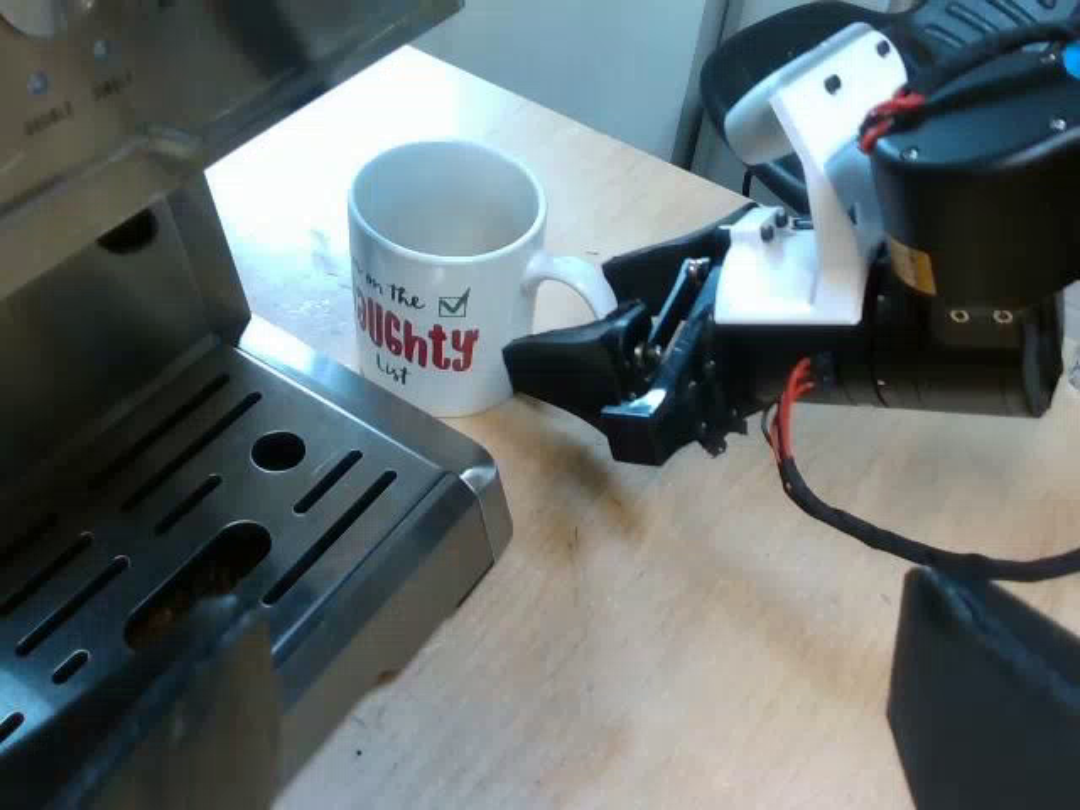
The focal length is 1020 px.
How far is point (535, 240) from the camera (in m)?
0.41
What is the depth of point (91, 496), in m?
0.35
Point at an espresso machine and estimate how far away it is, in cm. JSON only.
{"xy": [118, 321], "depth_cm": 35.1}
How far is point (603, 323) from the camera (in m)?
0.38
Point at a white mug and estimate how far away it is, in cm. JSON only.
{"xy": [442, 270], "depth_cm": 39.1}
